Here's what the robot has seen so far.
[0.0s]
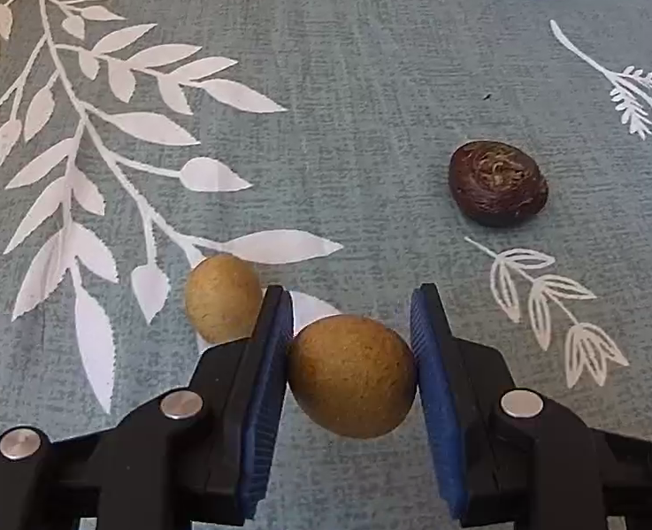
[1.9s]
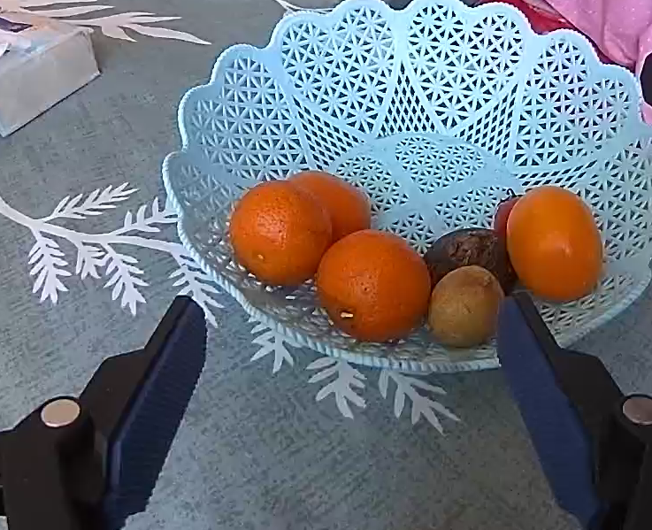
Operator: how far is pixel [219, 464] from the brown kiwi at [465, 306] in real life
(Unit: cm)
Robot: 10.1 cm or so.
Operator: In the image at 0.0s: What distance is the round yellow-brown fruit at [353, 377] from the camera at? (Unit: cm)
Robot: The round yellow-brown fruit at [353, 377] sits about 10.9 cm away.
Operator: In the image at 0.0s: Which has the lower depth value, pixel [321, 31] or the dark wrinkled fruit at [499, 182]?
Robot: The dark wrinkled fruit at [499, 182].
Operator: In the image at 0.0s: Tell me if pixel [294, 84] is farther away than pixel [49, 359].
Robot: yes
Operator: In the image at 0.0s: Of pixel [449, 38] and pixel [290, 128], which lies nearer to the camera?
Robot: Pixel [290, 128] is nearer the lens.
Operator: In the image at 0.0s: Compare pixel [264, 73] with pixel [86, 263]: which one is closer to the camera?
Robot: Looks like pixel [86, 263].
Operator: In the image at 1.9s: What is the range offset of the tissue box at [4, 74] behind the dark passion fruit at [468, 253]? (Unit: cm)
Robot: About 8.0 cm further away.
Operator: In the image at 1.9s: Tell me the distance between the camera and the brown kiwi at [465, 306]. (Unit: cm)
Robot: 17.7 cm.
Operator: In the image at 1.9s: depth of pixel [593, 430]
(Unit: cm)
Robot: Its depth is about 7.4 cm.
